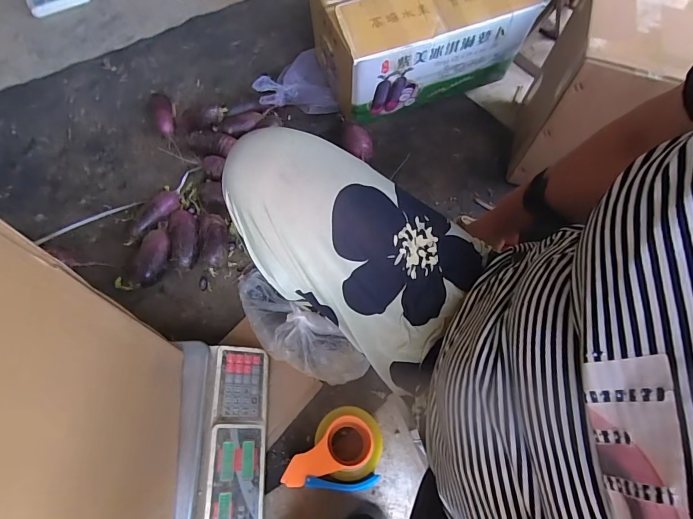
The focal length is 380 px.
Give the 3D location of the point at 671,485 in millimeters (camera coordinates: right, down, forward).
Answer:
(135, 94, 160)

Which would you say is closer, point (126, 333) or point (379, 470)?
point (126, 333)

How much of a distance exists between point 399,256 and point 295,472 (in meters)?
0.425

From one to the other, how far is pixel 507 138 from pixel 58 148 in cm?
114.7

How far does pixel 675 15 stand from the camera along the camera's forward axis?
2.491ft

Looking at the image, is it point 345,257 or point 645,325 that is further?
point 345,257

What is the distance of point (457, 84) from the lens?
0.985 metres

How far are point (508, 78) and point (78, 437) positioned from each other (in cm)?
121.5

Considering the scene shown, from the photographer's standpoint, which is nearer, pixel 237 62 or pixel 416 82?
pixel 416 82

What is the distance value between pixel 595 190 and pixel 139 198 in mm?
889

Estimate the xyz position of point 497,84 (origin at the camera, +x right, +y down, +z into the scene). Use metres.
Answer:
(0.414, -0.484, 1.073)

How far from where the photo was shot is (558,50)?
3.014 feet

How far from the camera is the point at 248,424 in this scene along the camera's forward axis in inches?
24.97

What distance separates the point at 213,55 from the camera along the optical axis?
1.092 meters

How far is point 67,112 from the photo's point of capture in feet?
3.191

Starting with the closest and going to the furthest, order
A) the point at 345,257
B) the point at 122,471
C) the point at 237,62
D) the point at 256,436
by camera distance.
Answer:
1. the point at 345,257
2. the point at 122,471
3. the point at 256,436
4. the point at 237,62

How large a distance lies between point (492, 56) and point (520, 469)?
935 millimetres

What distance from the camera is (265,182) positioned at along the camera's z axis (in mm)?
338

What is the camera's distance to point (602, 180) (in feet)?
1.330

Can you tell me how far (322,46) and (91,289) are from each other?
2.748ft

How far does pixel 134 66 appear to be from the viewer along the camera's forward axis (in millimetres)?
1075

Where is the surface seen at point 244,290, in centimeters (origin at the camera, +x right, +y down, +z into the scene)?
(-20.2, 6.3, 74.4)

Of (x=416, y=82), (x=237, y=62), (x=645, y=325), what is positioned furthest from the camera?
(x=237, y=62)
